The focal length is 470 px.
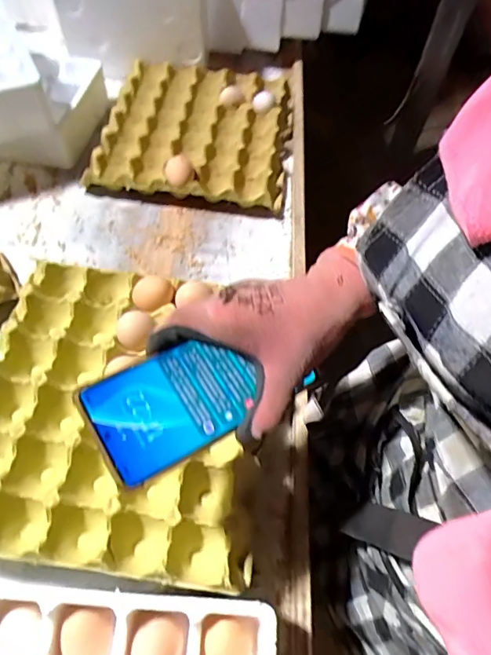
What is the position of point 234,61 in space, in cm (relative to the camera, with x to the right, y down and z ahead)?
(-2.1, -53.3, 94.0)

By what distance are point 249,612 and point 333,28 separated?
957 millimetres

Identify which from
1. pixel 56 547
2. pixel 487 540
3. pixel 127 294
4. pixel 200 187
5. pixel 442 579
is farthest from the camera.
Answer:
pixel 200 187

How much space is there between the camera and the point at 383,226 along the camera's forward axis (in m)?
0.250

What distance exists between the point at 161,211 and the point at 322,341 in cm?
45.5

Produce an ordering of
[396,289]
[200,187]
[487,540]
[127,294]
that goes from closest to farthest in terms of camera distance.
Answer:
[487,540] < [396,289] < [127,294] < [200,187]

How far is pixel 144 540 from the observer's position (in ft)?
1.324

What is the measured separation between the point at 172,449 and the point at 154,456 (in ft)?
0.040

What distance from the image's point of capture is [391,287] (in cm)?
24.1

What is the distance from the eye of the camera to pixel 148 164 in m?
0.717

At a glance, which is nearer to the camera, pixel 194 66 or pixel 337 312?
pixel 337 312

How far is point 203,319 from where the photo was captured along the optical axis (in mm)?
307

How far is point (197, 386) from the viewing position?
1.055 ft

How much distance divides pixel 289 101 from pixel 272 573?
768mm

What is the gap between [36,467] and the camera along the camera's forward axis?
0.426 metres

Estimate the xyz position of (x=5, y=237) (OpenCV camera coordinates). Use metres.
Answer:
(-0.327, -0.122, 0.637)

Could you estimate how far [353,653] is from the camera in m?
0.546

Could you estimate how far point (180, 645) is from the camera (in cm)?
38.4

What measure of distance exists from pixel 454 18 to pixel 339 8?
3.279 ft

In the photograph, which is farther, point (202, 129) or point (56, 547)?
point (202, 129)

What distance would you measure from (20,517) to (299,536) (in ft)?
0.846

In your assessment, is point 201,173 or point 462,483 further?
point 201,173

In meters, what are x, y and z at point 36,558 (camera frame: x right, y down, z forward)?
(-0.164, 0.180, 0.366)
